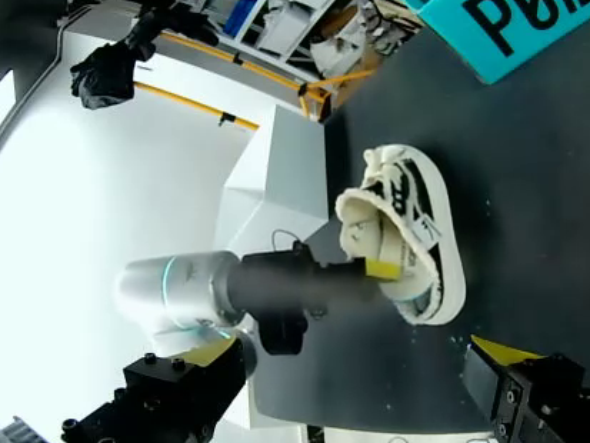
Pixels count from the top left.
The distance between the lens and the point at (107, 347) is 1.21m.
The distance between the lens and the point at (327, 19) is 2.23m.
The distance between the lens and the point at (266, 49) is 2.25m.
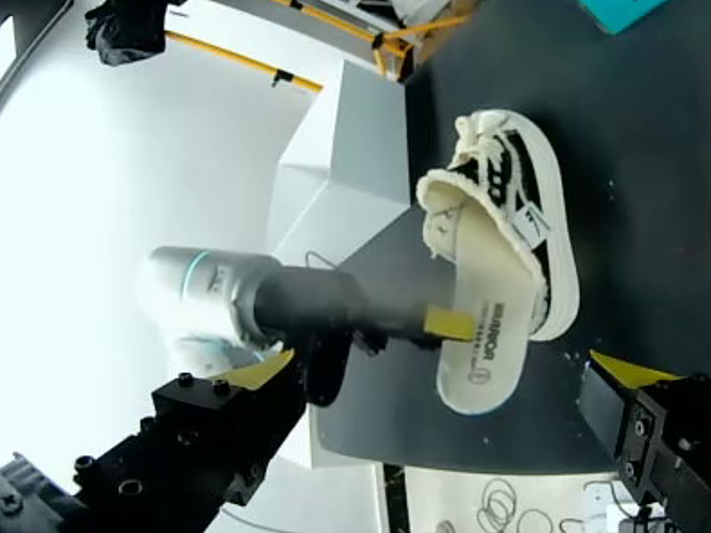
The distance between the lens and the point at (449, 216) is 0.34m.
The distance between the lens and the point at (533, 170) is 0.32m.
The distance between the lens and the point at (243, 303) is 0.34m.
